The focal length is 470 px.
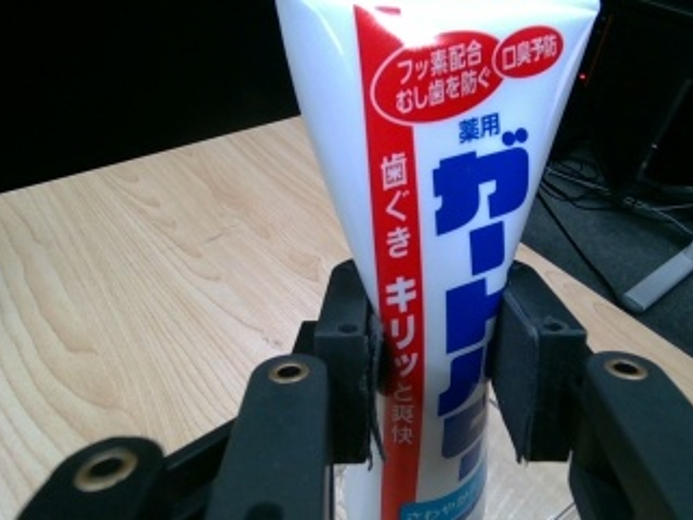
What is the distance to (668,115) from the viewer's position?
145.2 cm

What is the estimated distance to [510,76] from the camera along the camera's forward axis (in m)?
0.066

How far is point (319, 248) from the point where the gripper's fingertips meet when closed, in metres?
0.305

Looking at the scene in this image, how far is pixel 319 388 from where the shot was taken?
6.5 cm

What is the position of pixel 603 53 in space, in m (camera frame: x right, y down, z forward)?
(0.908, -0.733, 1.576)

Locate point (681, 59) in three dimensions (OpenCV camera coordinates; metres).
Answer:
(1.028, -0.617, 1.344)

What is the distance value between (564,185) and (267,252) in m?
1.622

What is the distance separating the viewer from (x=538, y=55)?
0.065 m

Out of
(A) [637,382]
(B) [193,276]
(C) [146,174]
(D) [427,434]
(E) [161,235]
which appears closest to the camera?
(A) [637,382]

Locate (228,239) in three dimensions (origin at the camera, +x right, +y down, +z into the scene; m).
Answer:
(-0.100, -0.018, 0.417)

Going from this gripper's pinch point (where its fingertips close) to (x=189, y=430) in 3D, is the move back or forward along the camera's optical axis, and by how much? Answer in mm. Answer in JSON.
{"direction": "forward", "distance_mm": 177}

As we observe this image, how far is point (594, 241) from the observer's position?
1484 mm

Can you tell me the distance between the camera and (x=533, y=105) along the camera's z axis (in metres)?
0.069

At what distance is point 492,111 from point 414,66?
1.4 cm

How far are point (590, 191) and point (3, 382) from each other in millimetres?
1824

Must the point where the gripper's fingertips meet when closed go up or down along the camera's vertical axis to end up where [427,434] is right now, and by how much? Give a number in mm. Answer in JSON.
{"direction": "down", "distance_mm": 28}

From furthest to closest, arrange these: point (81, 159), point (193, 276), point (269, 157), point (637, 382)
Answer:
point (81, 159) → point (269, 157) → point (193, 276) → point (637, 382)

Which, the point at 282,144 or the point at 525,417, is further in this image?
the point at 282,144

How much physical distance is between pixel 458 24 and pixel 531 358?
0.165ft

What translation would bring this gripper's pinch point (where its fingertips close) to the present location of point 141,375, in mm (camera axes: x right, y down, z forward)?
(-150, 68, 203)

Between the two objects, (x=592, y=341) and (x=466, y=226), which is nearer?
(x=466, y=226)

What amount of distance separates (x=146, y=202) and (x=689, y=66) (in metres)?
1.604

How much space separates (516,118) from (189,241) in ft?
1.235

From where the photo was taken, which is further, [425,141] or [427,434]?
[427,434]

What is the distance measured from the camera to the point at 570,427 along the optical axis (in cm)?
7.2

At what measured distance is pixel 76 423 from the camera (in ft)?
0.950

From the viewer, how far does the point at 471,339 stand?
85 mm
